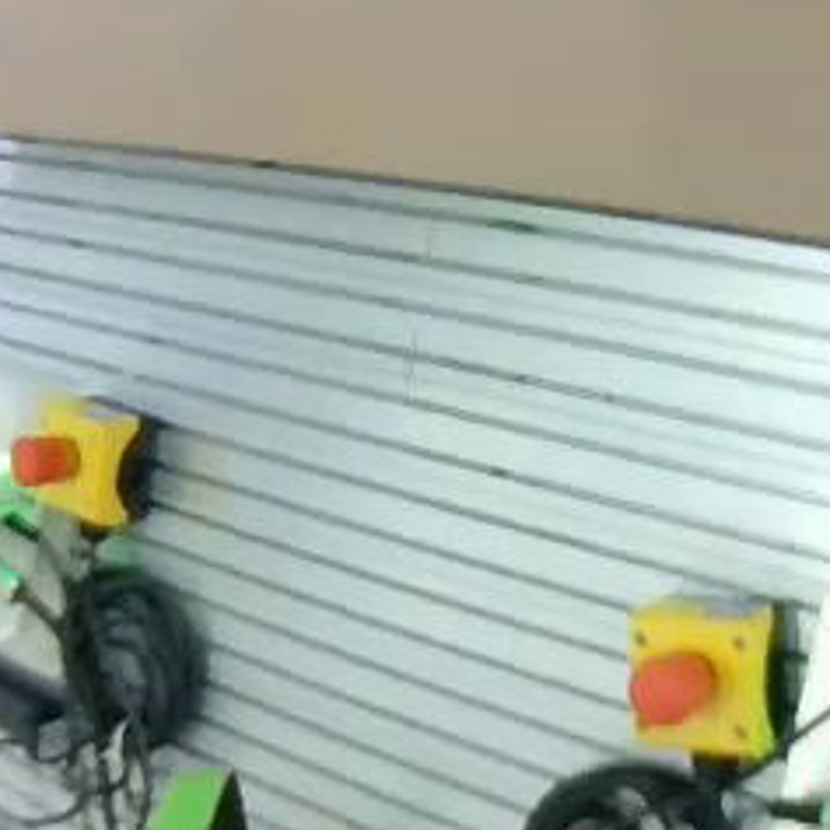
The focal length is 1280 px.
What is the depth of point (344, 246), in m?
0.826
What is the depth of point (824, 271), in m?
0.686
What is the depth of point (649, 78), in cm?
57.8
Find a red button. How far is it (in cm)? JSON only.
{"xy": [677, 684], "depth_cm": 64.0}
